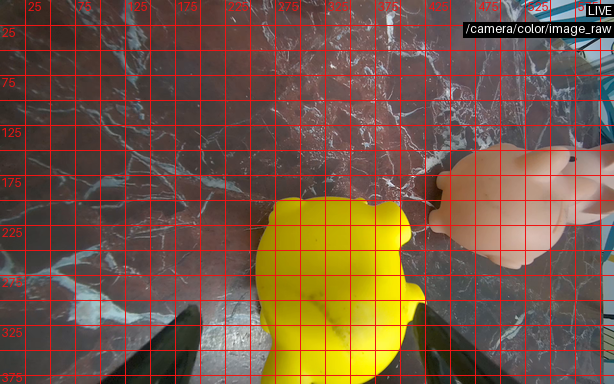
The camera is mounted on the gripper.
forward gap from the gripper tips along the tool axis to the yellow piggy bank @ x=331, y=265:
26 mm
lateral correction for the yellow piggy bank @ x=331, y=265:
right
